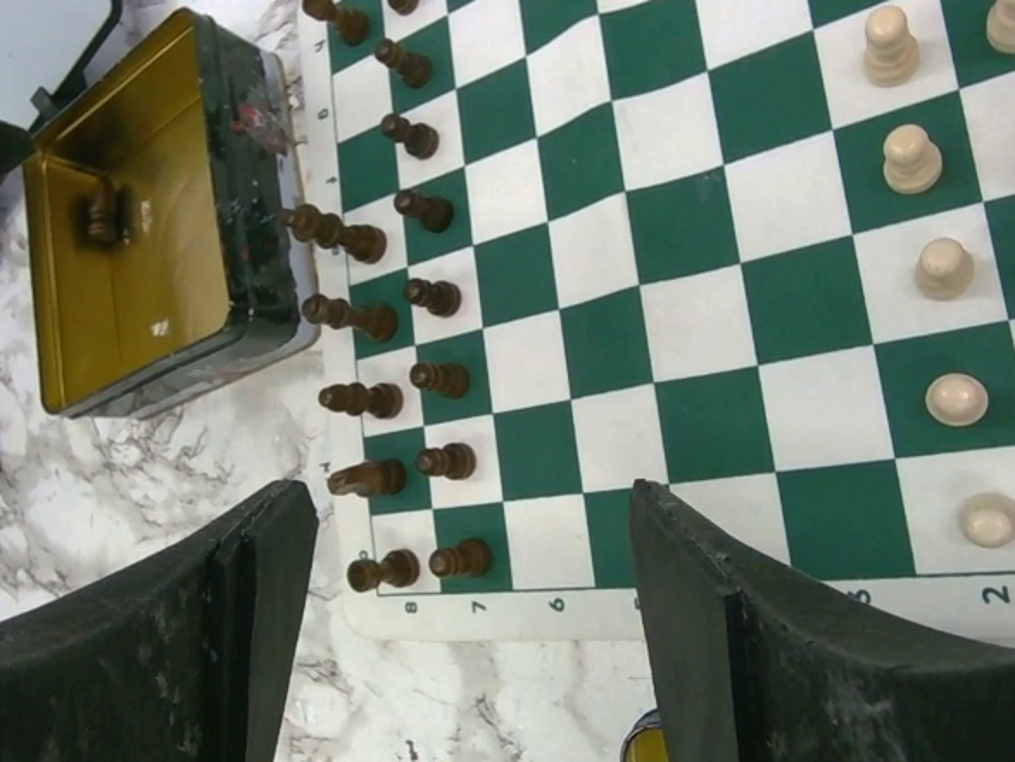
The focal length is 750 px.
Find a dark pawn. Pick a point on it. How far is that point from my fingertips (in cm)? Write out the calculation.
Where the fingertips would meet: pixel (467, 495), depth ≈ 14.9 cm
Dark pawn: pixel (411, 66), depth ≈ 34.2 cm
Forward = object depth - fingertip depth = 34.2 - 14.9 = 19.3 cm
Right of the fingertips ≈ -3.3 cm
Down from the fingertips ≈ -17.1 cm
Straight-line distance = √(forward² + right² + down²) = √(19.3² + (-3.3)² + (-17.1)²) = 26.0 cm
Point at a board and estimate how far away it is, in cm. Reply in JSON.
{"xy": [696, 334], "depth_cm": 27.2}
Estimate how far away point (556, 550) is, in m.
0.30
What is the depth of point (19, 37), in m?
0.46
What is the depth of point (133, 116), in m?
0.44
